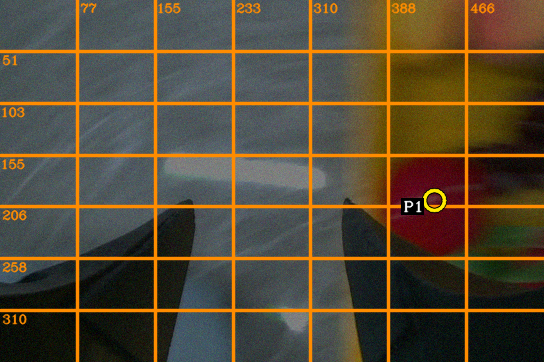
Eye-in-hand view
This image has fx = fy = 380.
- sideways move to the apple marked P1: Right by 10.7cm.
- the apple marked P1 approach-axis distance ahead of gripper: 5.9cm.
